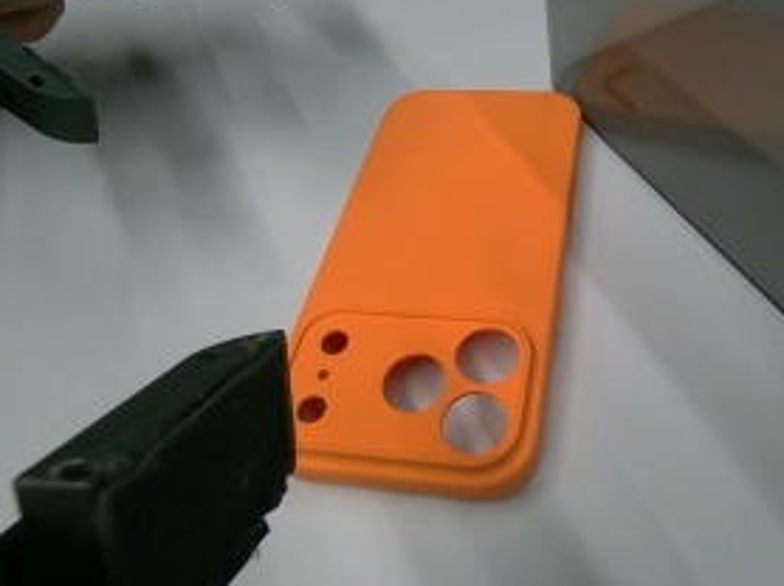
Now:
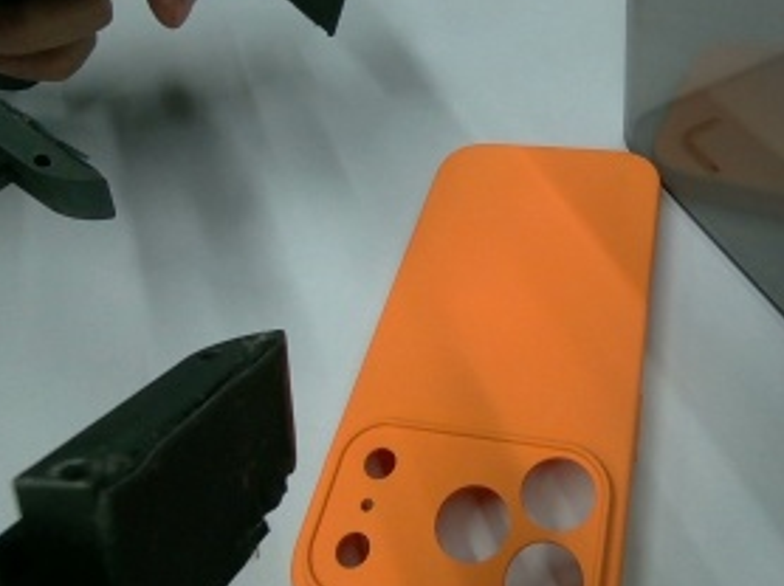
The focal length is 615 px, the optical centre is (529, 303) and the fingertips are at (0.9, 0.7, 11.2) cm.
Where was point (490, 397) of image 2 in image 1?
[430, 287]
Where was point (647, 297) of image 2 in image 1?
[567, 206]
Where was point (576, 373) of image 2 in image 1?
[504, 264]
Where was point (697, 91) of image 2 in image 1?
[617, 44]
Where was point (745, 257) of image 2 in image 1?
[657, 177]
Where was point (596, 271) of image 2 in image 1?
[523, 186]
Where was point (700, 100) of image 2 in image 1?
[619, 51]
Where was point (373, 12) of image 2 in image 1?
out of view
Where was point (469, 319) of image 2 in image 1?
[412, 229]
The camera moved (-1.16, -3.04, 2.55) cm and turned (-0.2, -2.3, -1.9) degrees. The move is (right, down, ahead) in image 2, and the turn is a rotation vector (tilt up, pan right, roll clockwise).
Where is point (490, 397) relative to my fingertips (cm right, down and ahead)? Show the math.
In image 1: (430, 287)
Lens distortion: small
Without the rotation = (430, 287) rotated by (0.2, 2.3, 1.9) degrees = (456, 282)
Disparity in y = 282 - 397 = -115 px
Pixels from centre = 282 - 303 = -21 px
Depth = (focal length · move down - pixels from centre · move ahead) / disparity = (615 · (-3.04) - (-21) · 2.55) / (-115) = (-1869.6 - (-53.55)) / (-115) = -1816.05 / (-115) = 15.8 cm
Right of the camera = (x - centre x) · depth / focal length = (490 - 529) · 15.8 / 615 = -1.0 cm
Down from the camera = (y - centre y) · depth / focal length = (397 - 303) · 15.8 / 615 = 2.4 cm
From the fingertips = (right, down, depth) - fingertips = (-1.0, 2.4, 15.8) - (0.9, 0.7, 11.2) = (-1.9, 1.7, 4.6) cm
Between the fingers? no
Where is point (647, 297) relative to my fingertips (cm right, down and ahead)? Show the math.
In image 1: (567, 206)
Lens distortion: small
Without the rotation = (567, 206) rotated by (0.2, 2.3, 1.9) degrees = (595, 205)
Disparity in y = 205 - 297 = -92 px
Pixels from centre = 205 - 303 = -98 px
Depth = (focal length · move down - pixels from centre · move ahead) / disparity = (615 · (-3.04) - (-98) · 2.55) / (-92) = (-1869.6 - (-249.9)) / (-92) = -1619.7 / (-92) = 17.6 cm
Right of the camera = (x - centre x) · depth / focal length = (647 - 529) · 17.6 / 615 = 3.4 cm
Down from the camera = (y - centre y) · depth / focal length = (297 - 303) · 17.6 / 615 = -0.2 cm
From the fingertips = (right, down, depth) - fingertips = (3.4, -0.2, 17.6) - (0.9, 0.7, 11.2) = (2.5, -0.9, 6.4) cm
Between the fingers? no
